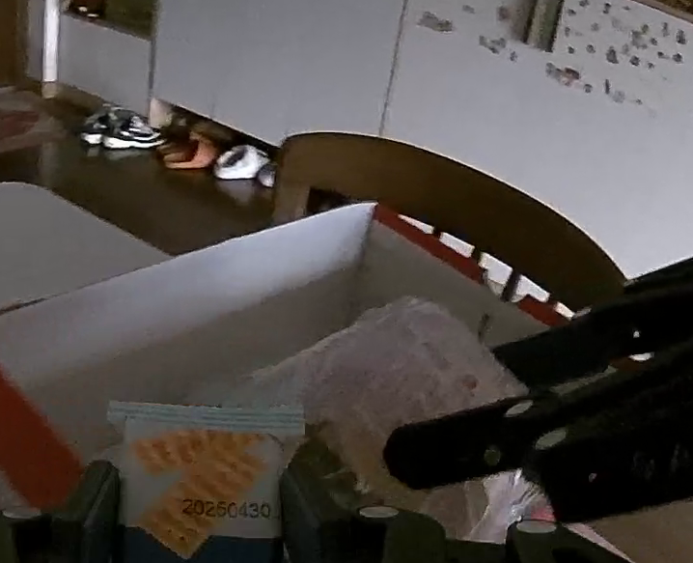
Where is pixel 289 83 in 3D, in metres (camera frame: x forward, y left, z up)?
(2.308, 0.174, 0.647)

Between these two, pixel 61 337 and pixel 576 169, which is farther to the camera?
pixel 576 169

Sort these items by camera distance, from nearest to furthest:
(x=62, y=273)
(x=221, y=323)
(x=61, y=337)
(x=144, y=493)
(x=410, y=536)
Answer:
(x=410, y=536) < (x=144, y=493) < (x=61, y=337) < (x=221, y=323) < (x=62, y=273)

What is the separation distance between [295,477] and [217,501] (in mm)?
18

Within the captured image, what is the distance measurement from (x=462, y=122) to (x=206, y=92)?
1.005 m

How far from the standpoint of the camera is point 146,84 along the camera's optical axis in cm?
268.3

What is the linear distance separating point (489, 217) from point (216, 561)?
0.692 m

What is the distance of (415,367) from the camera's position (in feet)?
0.682

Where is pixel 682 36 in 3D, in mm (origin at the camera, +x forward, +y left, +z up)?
(1589, -860, 597)

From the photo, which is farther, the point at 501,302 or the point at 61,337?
the point at 501,302

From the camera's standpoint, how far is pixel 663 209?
1767 mm

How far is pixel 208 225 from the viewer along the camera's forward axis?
90.27 inches

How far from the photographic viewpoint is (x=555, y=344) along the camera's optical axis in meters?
0.228

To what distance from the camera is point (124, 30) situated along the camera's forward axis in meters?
2.642

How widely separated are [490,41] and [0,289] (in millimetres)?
1674

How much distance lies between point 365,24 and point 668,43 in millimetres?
897

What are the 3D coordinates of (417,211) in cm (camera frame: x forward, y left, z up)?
(83.0, -8.3, 8.0)

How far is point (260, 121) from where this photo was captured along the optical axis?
243.0 cm

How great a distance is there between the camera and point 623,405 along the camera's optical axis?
0.466 ft

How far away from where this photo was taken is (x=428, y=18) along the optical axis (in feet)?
6.423

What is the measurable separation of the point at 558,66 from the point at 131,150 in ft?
5.311

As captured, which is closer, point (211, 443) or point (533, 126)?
point (211, 443)

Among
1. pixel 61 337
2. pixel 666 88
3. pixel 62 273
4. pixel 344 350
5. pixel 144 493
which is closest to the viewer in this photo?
pixel 144 493
